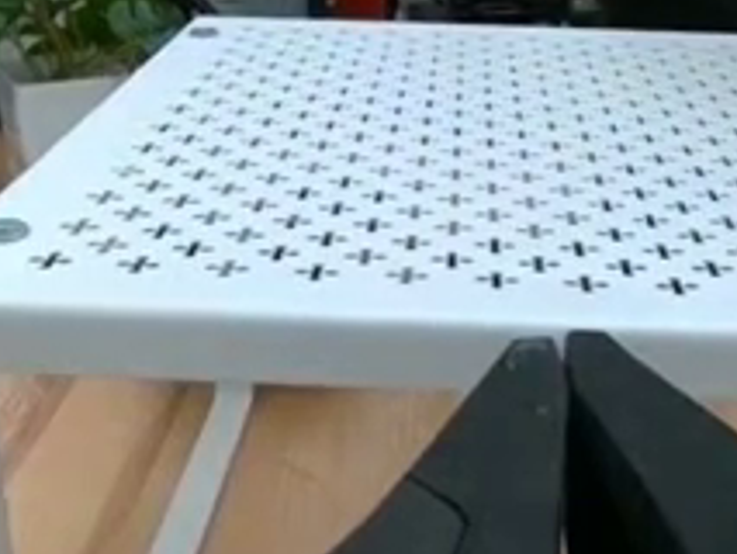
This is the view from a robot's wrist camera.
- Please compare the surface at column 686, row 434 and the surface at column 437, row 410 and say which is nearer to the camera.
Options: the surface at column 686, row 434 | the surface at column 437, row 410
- the surface at column 686, row 434
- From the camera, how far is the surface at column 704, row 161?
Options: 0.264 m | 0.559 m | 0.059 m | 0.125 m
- 0.264 m
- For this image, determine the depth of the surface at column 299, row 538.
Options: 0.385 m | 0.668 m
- 0.385 m
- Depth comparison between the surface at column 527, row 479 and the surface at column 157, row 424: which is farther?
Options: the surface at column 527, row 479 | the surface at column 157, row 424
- the surface at column 157, row 424
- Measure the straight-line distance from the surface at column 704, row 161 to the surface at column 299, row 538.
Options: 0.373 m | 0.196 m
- 0.196 m
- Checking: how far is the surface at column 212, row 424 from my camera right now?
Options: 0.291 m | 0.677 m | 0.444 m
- 0.444 m
